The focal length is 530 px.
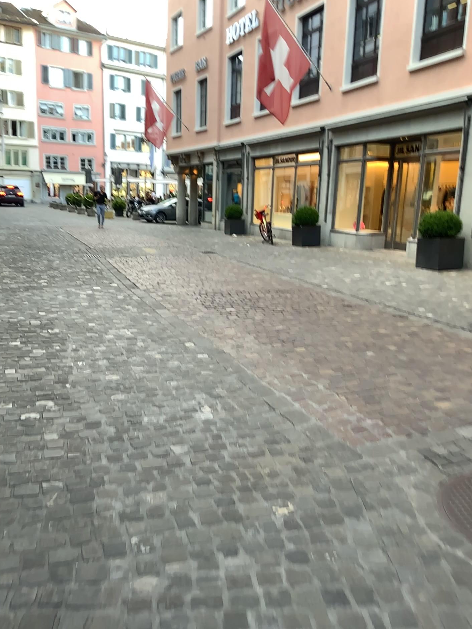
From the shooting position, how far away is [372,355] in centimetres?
447

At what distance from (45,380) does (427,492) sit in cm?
257

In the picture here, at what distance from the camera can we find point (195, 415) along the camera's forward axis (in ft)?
10.7

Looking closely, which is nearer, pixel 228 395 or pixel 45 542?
pixel 45 542

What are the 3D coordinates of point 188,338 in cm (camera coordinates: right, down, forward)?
(-45, 22, 496)

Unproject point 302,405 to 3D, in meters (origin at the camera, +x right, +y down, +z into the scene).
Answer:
(0.44, 0.60, 3.46)

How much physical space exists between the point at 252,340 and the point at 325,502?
2689 mm

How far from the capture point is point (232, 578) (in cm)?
182

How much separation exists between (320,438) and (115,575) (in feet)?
4.84

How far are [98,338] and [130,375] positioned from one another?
1072 millimetres

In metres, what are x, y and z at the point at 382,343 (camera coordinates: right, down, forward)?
(1.33, 0.26, 4.82)

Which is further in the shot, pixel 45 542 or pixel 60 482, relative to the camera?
pixel 60 482

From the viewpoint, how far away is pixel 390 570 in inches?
75.1

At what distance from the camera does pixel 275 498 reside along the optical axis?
234cm

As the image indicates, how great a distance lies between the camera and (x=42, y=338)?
4.72m

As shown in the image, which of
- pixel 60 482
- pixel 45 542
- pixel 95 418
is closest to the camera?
pixel 45 542

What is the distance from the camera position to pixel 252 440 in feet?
9.62

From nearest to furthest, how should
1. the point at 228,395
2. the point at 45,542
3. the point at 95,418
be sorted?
the point at 45,542 < the point at 95,418 < the point at 228,395

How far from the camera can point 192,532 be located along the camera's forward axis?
81.3 inches

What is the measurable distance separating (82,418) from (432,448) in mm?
1973

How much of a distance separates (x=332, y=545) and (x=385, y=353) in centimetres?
272

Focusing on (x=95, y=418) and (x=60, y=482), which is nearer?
(x=60, y=482)

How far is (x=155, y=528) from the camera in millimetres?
2086
